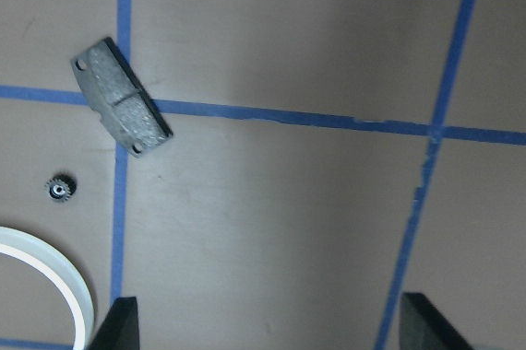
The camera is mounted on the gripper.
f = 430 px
Would lining up on the small black toothed bearing gear at (61, 187) mean heading right? Return JSON. Answer: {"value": false}
Measure how far the small black toothed bearing gear at (61, 187) sits above or below the gripper's centerline in the wrist view. Give it in centimeters. Return JSON. Positive means down. Answer: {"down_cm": -0.7}
Along the tool's pointing axis, how far past the tip is the small black toothed bearing gear at (61, 187)? Give it in centimeters. Return JSON. Answer: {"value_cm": 18.3}
